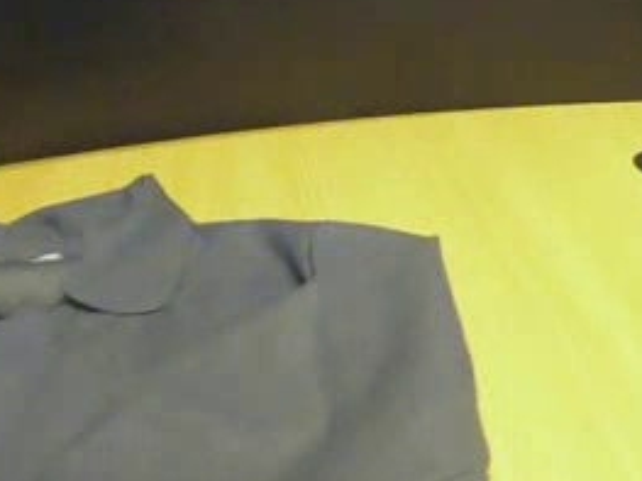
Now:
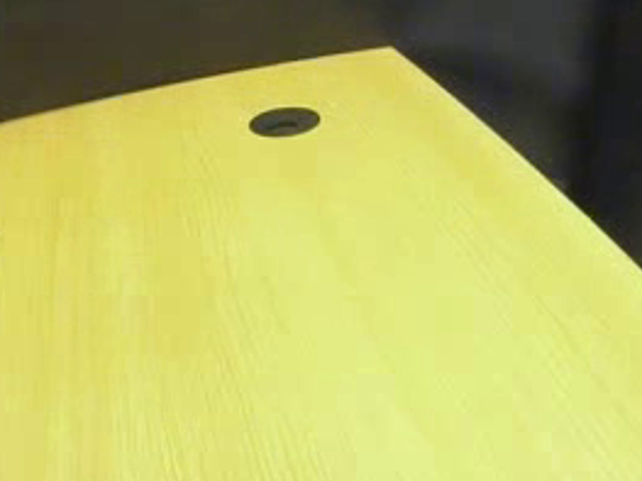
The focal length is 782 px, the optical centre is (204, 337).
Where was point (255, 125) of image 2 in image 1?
[639, 164]
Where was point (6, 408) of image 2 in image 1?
[562, 441]
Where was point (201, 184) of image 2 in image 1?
[621, 219]
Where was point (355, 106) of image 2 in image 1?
out of view
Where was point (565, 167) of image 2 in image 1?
out of view
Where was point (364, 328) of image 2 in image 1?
out of view
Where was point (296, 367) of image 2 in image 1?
out of view
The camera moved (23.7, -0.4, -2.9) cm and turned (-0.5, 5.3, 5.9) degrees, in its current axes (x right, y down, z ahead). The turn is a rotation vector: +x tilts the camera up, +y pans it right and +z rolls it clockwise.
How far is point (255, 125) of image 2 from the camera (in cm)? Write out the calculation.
Same point in image 1: (639, 164)
Lens distortion: too large to triangulate
Estimated depth: about 57.8 cm
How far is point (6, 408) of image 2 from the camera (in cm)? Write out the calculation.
Same point in image 1: (562, 441)
Lens distortion: too large to triangulate
Estimated depth: about 37.7 cm
